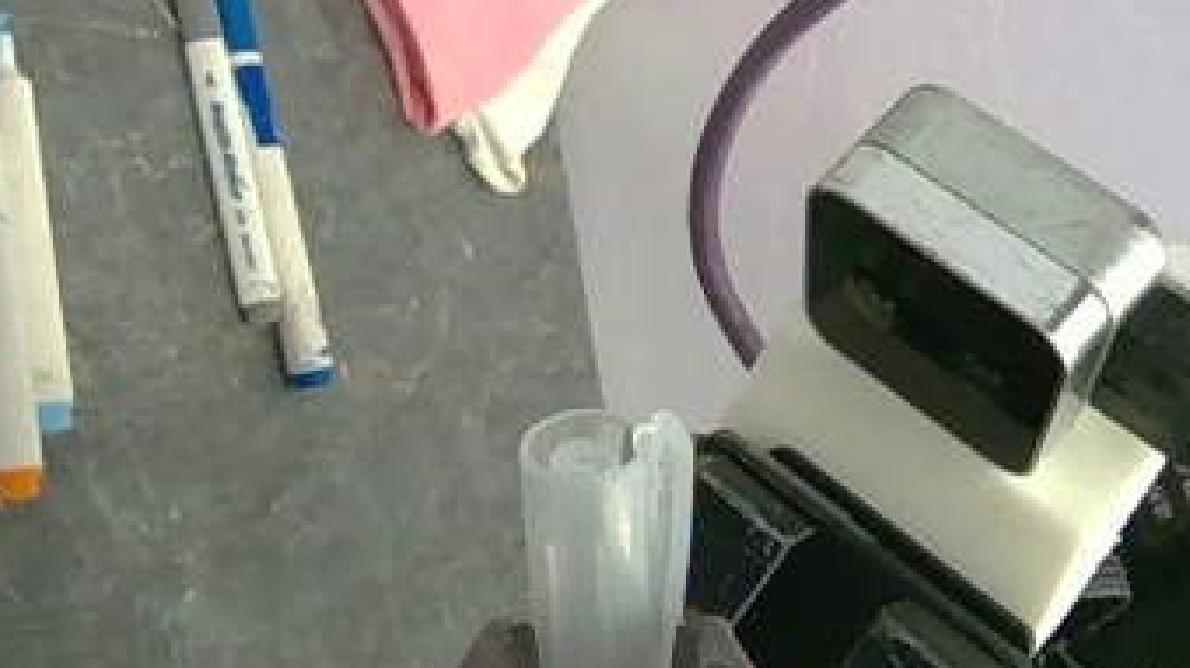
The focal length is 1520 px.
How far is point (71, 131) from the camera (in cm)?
42.5
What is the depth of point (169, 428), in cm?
44.5
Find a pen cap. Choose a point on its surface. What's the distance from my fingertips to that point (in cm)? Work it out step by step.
Where the fingertips would meet: at (605, 656), depth ≈ 14.9 cm
Pen cap: at (607, 477), depth ≈ 13.4 cm
Forward = object depth − fingertip depth = 13.4 − 14.9 = -1.5 cm
Right of the fingertips ≈ 0.0 cm
Down from the fingertips ≈ -1.8 cm
Distance = √(forward² + right² + down²) = √((-1.5)² + 0.0² + (-1.8)²) = 2.3 cm
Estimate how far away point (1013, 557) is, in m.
0.209
